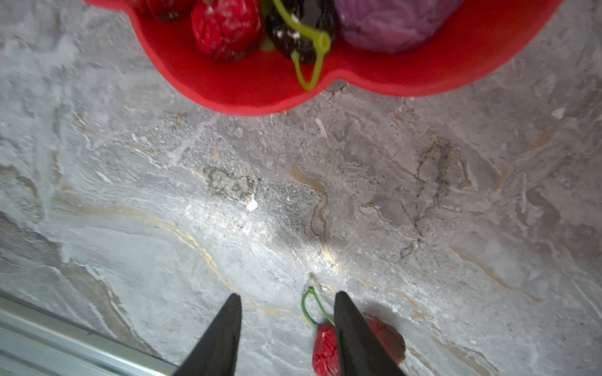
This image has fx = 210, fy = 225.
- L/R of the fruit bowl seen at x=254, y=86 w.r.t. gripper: left
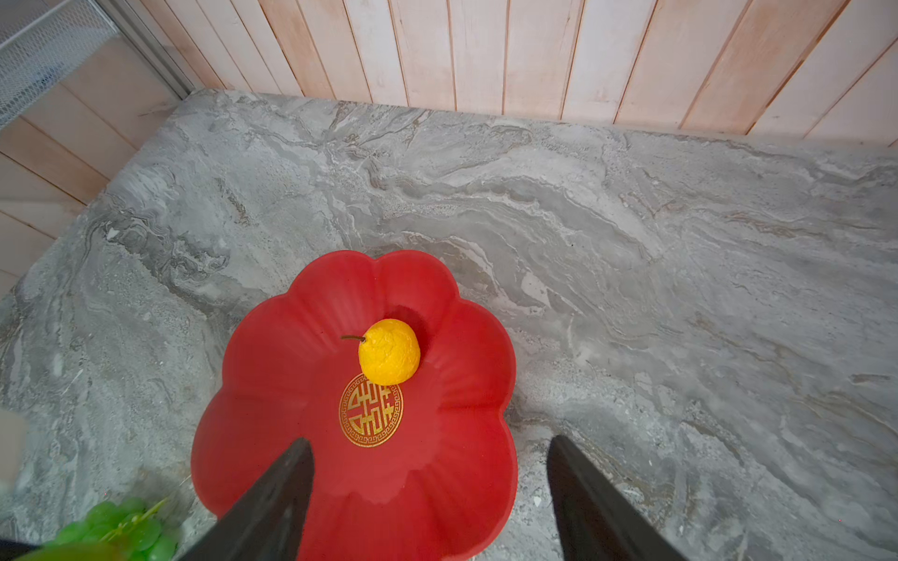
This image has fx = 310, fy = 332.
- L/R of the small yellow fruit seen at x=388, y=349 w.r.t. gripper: left
